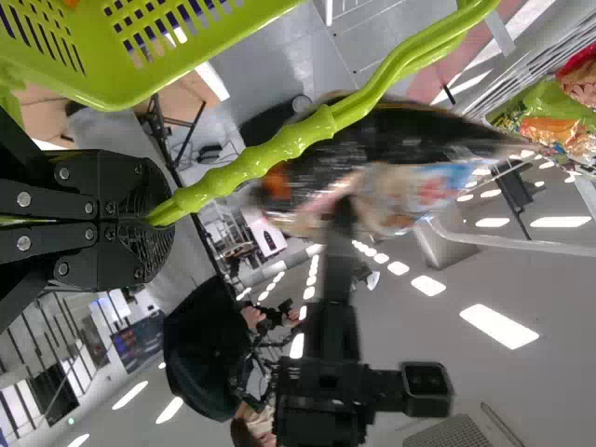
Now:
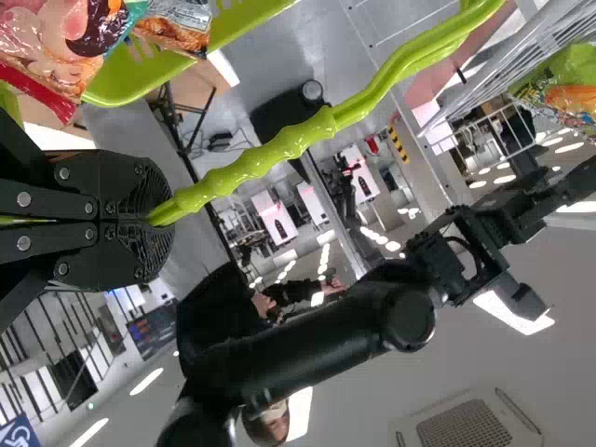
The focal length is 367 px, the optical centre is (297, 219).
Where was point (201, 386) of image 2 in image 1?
moved
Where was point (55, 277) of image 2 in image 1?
on the gripper
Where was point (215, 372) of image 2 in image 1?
moved
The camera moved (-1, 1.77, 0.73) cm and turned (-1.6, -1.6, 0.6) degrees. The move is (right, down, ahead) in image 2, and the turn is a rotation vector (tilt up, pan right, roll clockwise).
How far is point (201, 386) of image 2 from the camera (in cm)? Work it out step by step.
In image 1: it moved, so can't triangulate
Depth by eye ≈ 39.1 cm
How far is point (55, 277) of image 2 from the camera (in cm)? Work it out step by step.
In image 1: it moves with the camera, so can't triangulate
Depth by eye ≈ 12.4 cm
